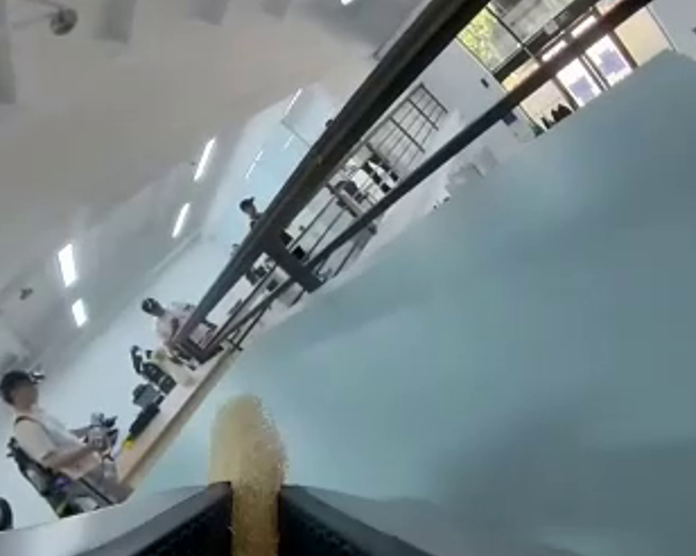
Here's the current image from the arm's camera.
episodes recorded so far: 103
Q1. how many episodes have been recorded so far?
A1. 103 episodes have been recorded so far.

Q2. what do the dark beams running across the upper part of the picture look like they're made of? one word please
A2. metal

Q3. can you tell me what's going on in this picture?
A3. it's a tilted view from a gripper holding a tan, spongy-looking piece in front of a pale blue-grey surface, with people seated at a long table in a bright room behind it.

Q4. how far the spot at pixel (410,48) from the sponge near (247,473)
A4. Somewhere around 0.87 m.

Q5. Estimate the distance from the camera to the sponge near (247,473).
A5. Estimated at 0.09 m.

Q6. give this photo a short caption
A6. tilted gripper view of a workspace

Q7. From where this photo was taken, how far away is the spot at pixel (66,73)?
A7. About 2.49 m from the camera.

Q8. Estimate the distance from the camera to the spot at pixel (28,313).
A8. It's about 3.84 m away.

